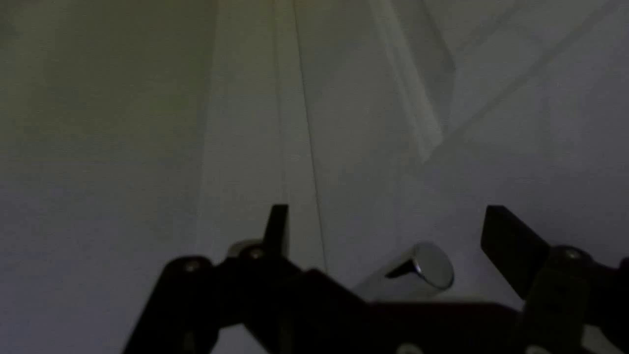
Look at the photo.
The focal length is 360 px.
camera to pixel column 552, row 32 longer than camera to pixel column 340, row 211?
no
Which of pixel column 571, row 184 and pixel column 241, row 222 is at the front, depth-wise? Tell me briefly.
The closer one is pixel column 571, row 184.
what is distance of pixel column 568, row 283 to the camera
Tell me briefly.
Approximately 9.4 cm.
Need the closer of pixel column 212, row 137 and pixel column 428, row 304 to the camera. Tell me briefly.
Pixel column 428, row 304 is nearer the lens.
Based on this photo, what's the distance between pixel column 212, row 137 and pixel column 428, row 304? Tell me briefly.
It's about 28.2 cm.
